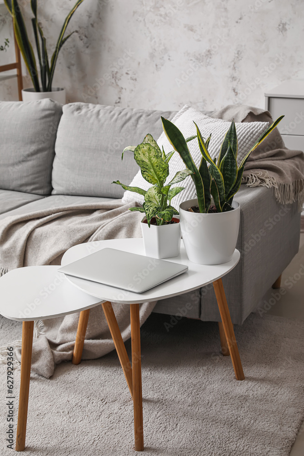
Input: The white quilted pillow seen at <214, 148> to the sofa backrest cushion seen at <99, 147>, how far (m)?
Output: 0.71
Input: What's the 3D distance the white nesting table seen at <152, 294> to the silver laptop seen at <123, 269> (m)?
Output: 0.15
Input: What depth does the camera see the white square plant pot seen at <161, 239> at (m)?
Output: 2.02
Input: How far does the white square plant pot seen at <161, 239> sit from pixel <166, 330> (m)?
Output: 0.70
